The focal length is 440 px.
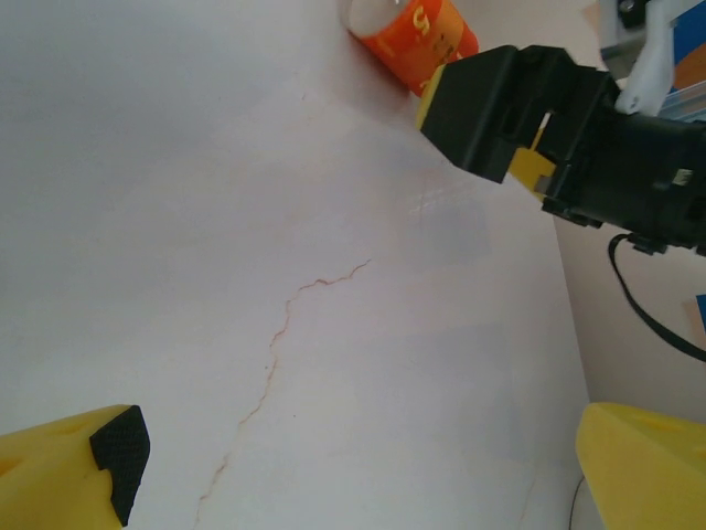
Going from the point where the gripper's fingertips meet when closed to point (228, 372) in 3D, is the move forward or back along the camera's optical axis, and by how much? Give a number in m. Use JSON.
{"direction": "forward", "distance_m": 0.078}

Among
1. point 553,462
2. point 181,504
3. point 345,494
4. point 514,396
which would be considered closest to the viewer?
point 181,504

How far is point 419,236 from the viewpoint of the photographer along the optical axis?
305 millimetres

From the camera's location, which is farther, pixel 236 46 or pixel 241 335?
pixel 236 46

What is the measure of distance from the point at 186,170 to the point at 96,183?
3.6 cm

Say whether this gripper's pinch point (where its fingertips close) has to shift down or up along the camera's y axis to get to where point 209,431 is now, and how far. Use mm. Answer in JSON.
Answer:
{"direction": "down", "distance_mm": 27}

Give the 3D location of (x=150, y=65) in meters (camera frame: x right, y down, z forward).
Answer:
(-0.082, -0.080, 0.174)

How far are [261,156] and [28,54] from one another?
94 millimetres

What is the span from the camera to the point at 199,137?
184mm

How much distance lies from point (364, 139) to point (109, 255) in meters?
0.177

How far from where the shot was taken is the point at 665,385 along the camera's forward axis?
542mm

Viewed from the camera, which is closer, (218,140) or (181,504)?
(181,504)

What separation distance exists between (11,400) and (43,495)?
0.073 m

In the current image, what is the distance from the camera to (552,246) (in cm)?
54.9

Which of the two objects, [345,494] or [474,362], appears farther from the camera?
[474,362]

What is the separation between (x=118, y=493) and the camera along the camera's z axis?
0.275 feet

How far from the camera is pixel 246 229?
0.634 ft

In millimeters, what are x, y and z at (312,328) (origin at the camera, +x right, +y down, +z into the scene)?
(-20, 31, 210)

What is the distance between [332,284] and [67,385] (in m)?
0.126

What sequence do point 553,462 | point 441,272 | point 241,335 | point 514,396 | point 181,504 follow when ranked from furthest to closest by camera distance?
point 553,462
point 514,396
point 441,272
point 241,335
point 181,504

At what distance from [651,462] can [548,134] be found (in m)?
0.171

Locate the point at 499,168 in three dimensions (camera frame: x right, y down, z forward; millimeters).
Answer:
(72, -47, 213)

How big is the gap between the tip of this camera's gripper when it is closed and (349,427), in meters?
0.130

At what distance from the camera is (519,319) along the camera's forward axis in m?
0.414

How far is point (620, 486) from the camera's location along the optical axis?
0.080 metres

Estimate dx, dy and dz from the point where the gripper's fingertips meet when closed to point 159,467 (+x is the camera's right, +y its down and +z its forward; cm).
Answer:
(-6.7, 3.3, 5.1)

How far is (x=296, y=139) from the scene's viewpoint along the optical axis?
0.753ft
